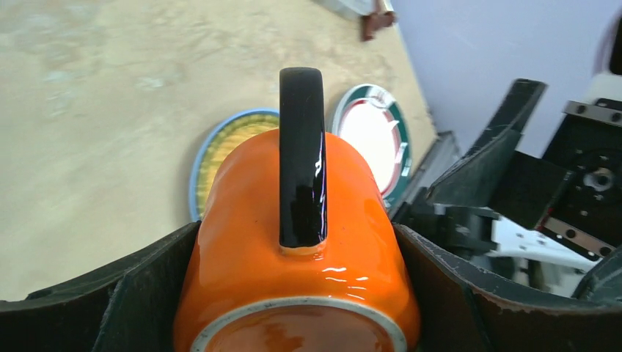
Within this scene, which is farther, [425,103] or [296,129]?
[425,103]

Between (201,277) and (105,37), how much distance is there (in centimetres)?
29.3

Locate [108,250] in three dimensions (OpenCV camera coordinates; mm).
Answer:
(-182, 64, 275)

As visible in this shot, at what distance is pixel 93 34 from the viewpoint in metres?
0.276

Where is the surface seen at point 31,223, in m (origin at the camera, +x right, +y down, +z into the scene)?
(-0.219, 0.036, 0.242)

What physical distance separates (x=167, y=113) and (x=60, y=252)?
152 mm

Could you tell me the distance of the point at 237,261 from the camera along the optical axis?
86 millimetres

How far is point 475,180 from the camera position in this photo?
0.751 feet

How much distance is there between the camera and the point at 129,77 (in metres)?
0.294

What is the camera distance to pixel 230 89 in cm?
36.7

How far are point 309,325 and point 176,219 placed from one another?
270 millimetres

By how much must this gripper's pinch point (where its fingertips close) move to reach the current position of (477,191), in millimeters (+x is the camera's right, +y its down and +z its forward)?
(129, -14, 88)

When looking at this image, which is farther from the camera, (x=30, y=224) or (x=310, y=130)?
(x=30, y=224)

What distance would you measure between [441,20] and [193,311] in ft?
2.321

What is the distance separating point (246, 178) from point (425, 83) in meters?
0.704

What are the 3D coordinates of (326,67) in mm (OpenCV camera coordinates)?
(18, -168, 482)

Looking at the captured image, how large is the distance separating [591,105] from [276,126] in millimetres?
290

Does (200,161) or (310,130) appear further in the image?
(200,161)

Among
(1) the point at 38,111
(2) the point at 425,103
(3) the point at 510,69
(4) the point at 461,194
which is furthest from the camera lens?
(2) the point at 425,103

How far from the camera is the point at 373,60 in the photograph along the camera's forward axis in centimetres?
56.7

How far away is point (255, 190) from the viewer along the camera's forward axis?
0.361 ft

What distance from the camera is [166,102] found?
0.317m

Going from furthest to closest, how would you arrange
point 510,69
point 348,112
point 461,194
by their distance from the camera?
point 510,69, point 348,112, point 461,194

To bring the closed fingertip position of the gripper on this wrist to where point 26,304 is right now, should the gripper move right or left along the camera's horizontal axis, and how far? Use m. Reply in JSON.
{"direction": "left", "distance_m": 0.046}

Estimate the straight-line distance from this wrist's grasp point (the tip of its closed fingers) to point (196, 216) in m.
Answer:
0.189

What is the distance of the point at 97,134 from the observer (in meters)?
0.275

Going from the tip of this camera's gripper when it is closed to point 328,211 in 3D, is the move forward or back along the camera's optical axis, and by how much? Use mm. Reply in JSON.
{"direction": "back", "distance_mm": 48}
